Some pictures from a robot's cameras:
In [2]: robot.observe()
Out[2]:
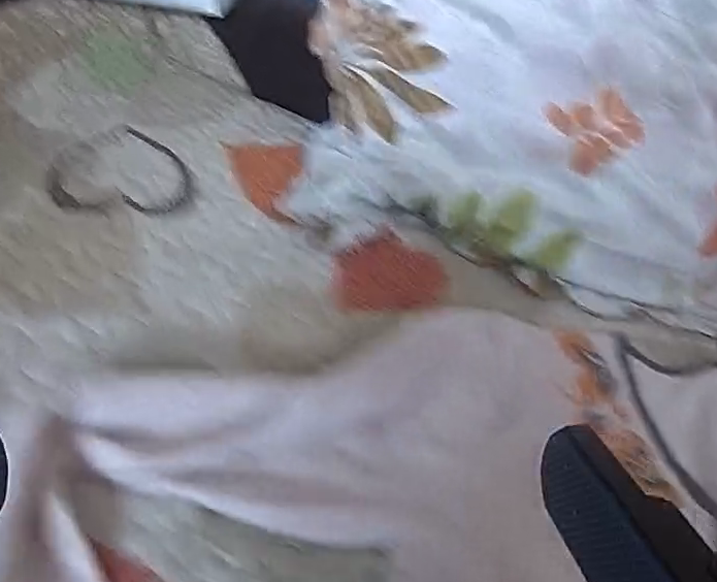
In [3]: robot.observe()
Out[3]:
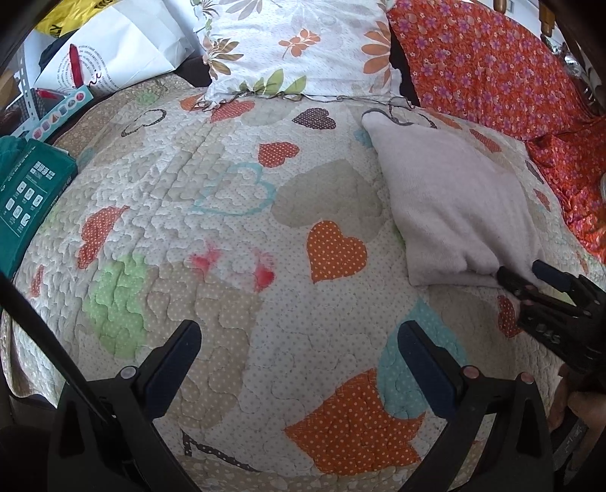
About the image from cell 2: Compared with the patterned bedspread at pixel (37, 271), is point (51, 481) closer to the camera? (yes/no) Yes.
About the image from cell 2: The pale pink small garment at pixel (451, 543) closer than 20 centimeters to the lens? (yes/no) No.
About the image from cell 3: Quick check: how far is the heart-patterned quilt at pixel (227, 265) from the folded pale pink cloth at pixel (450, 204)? 19.9 centimeters.
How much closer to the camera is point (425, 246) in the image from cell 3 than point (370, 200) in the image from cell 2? 31.0 centimeters.
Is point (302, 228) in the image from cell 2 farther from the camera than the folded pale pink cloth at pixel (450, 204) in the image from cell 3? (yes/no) Yes.
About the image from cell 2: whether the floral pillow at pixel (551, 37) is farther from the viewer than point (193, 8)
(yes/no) No.
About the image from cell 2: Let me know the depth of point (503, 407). 38.4 centimeters.
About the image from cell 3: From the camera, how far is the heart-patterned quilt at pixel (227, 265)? 18.5 centimeters.
